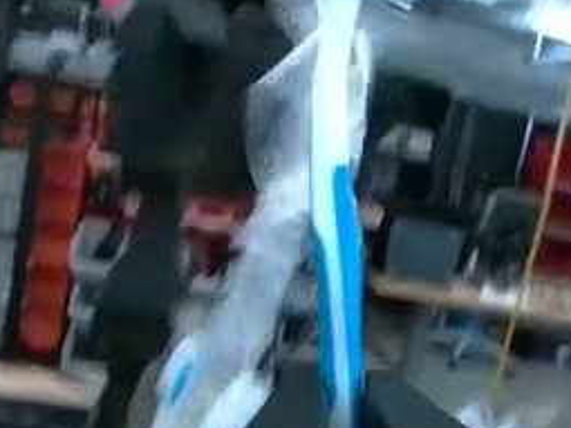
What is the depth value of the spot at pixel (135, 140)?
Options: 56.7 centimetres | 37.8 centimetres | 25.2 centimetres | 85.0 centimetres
25.2 centimetres
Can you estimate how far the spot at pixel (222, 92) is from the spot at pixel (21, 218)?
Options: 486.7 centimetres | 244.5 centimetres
244.5 centimetres
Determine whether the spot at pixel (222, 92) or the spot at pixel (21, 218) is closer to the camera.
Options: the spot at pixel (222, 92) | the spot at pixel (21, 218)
the spot at pixel (222, 92)
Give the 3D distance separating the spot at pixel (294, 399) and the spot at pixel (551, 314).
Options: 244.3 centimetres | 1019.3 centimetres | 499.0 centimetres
244.3 centimetres
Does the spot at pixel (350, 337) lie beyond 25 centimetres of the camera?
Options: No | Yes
No
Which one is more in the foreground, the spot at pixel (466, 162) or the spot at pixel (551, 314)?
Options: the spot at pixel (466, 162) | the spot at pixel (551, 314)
the spot at pixel (551, 314)
